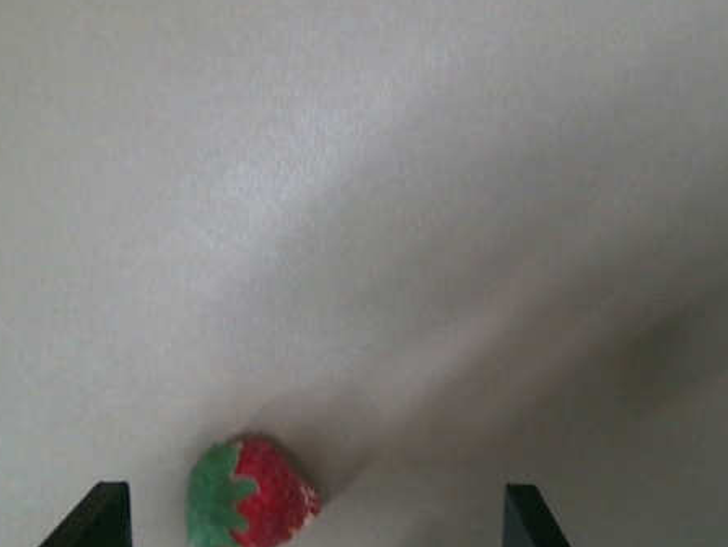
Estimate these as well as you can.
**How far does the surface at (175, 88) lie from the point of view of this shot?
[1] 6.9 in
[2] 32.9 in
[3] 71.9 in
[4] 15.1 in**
[1] 6.9 in

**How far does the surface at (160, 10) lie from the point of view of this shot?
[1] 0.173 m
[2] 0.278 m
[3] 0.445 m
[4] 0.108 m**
[1] 0.173 m

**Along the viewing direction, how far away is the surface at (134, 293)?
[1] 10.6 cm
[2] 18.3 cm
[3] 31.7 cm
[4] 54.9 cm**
[2] 18.3 cm

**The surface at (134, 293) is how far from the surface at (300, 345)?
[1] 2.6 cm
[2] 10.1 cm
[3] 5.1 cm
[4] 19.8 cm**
[3] 5.1 cm

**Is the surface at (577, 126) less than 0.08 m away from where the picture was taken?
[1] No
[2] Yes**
[1] No

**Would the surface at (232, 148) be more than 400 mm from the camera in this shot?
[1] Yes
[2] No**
[2] No

